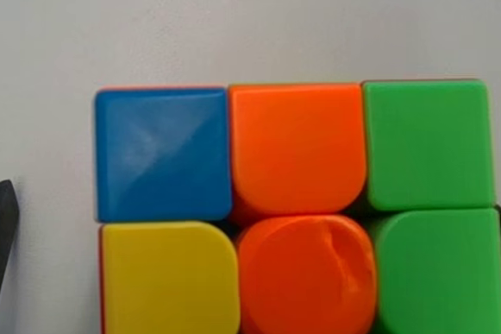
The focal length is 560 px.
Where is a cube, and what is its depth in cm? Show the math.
Location: (301, 289)
Edge pixels: (240, 288), (377, 280)
Size in the image = √((377 - 240)² + (288 - 280)²) = 137 px
Actual size ≈ 1.9 cm
Depth = focal length · actual size / size in the image = 560 · 1.9 / 137 = 7.8 cm
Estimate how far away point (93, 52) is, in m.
0.14
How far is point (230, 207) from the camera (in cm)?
7.5
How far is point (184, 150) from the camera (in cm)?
7.4
